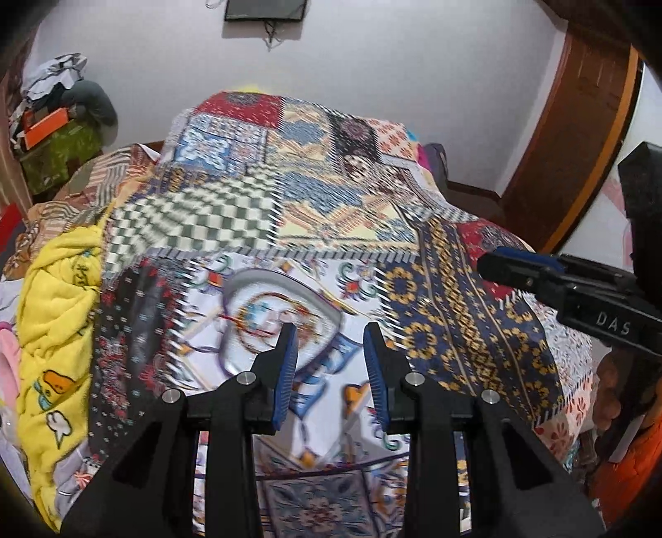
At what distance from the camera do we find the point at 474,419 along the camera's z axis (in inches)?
2.40

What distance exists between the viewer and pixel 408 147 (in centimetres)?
72.8

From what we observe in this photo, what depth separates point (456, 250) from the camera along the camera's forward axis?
12.82 inches

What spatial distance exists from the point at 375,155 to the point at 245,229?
51.7cm

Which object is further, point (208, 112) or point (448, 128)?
point (448, 128)

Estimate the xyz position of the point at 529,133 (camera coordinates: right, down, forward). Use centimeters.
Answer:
(166.2, -112.5, 142.2)

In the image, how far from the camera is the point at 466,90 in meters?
1.228

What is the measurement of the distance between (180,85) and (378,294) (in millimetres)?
1518

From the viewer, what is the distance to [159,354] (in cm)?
18.1

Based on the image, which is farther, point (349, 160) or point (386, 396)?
point (349, 160)

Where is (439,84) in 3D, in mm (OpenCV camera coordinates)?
(682, -1155, 1199)

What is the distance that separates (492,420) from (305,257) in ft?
0.773

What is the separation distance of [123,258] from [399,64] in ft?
5.205

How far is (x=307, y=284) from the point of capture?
0.255 meters

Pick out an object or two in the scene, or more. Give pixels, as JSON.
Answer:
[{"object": "wooden door", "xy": [570, 136]}, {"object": "yellow blanket", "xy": [58, 306]}]

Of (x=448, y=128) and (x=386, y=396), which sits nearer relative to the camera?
(x=386, y=396)

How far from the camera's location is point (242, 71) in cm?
100.3

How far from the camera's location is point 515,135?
4.941ft
